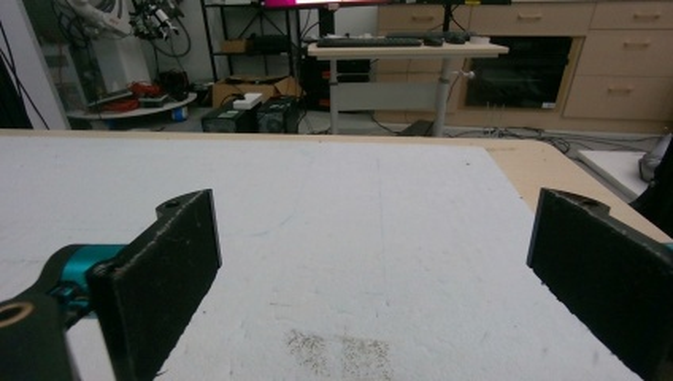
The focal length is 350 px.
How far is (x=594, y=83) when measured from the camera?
2.258 meters

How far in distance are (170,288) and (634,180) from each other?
220.9cm

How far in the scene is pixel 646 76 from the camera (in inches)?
85.99

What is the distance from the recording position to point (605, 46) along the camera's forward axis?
2159 millimetres

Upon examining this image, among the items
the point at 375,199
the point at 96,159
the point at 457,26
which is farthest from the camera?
the point at 457,26

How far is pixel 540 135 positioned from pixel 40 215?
2685mm

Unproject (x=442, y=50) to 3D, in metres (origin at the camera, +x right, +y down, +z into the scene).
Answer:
(0.415, -0.550, 1.351)

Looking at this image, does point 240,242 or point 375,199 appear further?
point 375,199

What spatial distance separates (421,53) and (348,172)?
1189 mm

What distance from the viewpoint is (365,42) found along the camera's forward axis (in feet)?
4.720

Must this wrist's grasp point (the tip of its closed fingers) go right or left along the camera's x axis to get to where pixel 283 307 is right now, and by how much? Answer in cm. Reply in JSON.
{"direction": "left", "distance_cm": 3.8}

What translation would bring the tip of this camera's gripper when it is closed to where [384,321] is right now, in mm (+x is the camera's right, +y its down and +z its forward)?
(16, 61, 65)

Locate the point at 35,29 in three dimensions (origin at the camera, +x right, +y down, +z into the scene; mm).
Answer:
(-1839, -983, 2100)

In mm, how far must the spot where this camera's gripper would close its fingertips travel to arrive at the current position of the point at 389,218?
158

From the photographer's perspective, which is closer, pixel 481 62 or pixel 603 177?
pixel 603 177

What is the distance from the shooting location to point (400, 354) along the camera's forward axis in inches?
6.30

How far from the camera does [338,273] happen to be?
0.211m

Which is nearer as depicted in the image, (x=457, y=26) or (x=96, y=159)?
(x=96, y=159)

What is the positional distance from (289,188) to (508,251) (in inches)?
7.23

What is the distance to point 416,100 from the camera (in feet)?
6.109

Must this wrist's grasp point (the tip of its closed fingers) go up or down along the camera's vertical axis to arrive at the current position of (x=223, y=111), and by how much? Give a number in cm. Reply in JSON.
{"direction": "up", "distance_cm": 37.3}

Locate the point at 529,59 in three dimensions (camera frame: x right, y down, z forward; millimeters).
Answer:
(1291, -873, 2291)

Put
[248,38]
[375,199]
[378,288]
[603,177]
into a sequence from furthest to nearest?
[248,38], [603,177], [375,199], [378,288]

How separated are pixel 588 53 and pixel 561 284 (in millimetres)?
2769

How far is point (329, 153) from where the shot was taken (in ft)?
1.278

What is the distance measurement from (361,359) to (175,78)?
3381mm

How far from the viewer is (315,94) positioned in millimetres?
2853
